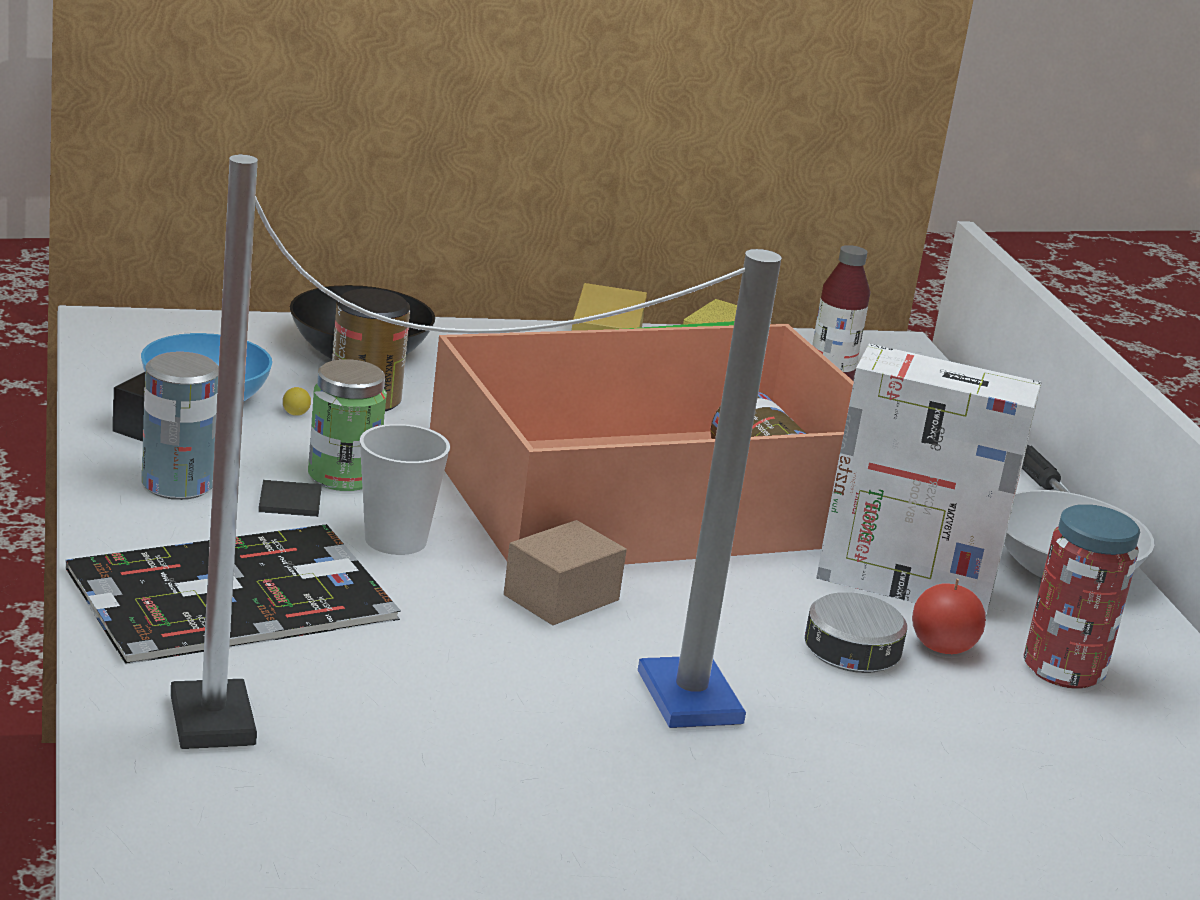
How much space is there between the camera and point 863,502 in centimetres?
189.2

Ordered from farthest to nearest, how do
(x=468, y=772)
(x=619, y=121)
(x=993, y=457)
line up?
(x=619, y=121), (x=993, y=457), (x=468, y=772)

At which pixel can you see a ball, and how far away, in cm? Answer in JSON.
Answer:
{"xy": [296, 401], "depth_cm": 209.6}

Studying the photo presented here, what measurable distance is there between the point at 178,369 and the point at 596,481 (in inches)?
15.25

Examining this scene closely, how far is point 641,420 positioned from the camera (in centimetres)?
216.1

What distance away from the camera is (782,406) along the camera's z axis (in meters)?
2.190

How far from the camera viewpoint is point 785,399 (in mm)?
2183

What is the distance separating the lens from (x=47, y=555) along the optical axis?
250.0 centimetres

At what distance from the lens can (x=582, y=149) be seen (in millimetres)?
2427

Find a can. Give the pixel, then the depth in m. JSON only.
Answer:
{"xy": [855, 632], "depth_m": 1.780}

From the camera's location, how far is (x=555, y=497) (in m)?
1.853

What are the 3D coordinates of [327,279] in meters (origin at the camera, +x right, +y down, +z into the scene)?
(-0.314, -0.197, 2.427)

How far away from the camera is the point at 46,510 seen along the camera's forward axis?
2475mm

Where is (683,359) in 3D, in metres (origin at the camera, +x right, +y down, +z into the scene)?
(0.085, -0.092, 2.147)

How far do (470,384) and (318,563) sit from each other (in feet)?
0.792

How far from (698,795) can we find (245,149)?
1062 mm

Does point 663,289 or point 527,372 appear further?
point 663,289

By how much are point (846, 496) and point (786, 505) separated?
7.6 cm

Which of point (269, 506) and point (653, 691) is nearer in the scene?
point (653, 691)
